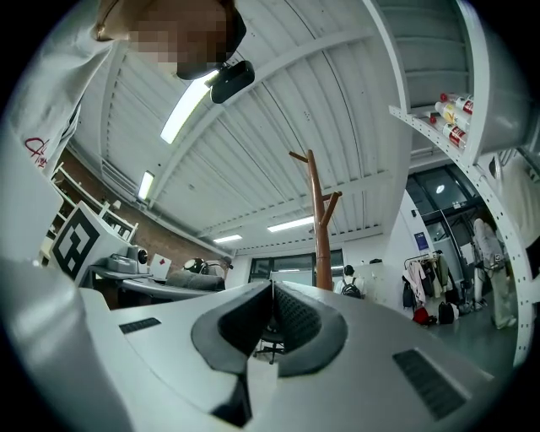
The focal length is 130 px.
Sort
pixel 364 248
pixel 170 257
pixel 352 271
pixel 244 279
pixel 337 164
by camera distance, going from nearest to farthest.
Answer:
pixel 337 164
pixel 352 271
pixel 364 248
pixel 170 257
pixel 244 279

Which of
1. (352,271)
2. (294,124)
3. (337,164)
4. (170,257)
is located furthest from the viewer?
(170,257)

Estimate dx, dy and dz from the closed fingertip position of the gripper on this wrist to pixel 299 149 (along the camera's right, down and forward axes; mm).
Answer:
(395, -1025, 1568)

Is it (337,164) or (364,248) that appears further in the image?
(364,248)

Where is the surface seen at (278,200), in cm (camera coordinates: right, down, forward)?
(14.1, -35.5, 256.8)

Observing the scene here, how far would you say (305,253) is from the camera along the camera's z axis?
4.02m

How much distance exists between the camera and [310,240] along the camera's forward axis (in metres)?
3.83

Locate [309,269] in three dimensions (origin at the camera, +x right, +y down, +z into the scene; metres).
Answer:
(1.160, 1.609, 3.730)

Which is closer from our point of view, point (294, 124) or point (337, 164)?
point (294, 124)

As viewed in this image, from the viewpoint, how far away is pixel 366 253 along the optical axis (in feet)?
8.96

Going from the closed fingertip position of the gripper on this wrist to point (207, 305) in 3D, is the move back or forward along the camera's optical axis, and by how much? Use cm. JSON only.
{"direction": "back", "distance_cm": 5.2}

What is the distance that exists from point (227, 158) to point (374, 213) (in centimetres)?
326.3

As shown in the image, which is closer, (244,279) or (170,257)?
(170,257)

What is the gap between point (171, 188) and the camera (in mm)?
2584

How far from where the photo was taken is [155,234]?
328.5cm

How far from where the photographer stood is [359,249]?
290.8 cm

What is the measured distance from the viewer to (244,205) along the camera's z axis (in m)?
2.83

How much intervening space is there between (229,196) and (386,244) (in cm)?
392.8

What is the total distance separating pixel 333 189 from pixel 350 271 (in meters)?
1.53

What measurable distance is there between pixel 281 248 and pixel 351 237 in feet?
7.30

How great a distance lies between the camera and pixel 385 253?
2437mm

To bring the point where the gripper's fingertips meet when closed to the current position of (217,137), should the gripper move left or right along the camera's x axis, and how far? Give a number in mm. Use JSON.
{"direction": "left", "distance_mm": 798}

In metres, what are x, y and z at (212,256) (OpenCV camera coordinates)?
(-2.461, 1.612, 4.868)

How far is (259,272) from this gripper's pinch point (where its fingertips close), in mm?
4877

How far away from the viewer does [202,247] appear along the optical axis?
15.257ft

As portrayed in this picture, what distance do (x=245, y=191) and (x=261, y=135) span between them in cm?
116.6

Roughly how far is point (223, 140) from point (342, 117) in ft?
5.45
